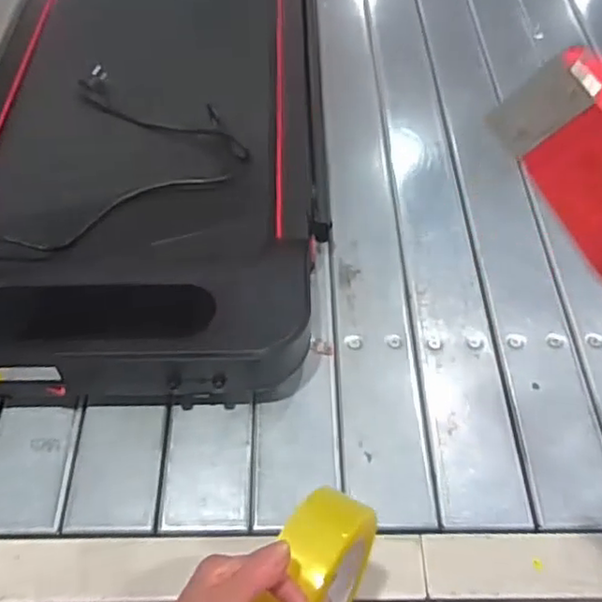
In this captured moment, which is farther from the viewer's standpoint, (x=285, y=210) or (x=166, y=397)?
(x=285, y=210)

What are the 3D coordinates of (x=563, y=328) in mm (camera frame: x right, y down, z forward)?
(338, 35, 838)

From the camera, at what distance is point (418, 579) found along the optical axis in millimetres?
652

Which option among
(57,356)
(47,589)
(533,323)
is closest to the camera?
(47,589)

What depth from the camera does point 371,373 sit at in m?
0.795

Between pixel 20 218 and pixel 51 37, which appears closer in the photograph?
pixel 20 218

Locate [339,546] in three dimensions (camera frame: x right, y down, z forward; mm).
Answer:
(26, 167, 439)

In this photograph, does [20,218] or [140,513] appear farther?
[20,218]

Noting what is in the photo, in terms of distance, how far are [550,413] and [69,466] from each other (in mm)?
563

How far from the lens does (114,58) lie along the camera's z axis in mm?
1060

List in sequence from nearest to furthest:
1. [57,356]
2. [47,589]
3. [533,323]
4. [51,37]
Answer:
[47,589] → [57,356] → [533,323] → [51,37]

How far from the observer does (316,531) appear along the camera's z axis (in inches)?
17.68

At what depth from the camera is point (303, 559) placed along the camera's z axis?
1.412ft

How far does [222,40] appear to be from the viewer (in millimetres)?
1154

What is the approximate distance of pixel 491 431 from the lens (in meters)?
0.750

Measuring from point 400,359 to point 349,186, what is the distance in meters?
0.310

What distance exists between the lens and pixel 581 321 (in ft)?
2.782

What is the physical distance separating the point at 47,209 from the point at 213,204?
0.215 meters

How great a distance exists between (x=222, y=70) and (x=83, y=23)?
24.9 centimetres

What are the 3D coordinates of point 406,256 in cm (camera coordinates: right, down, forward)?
(14.9, -6.3, 90.8)

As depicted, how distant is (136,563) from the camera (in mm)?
665

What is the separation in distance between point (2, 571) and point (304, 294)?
42.4 cm
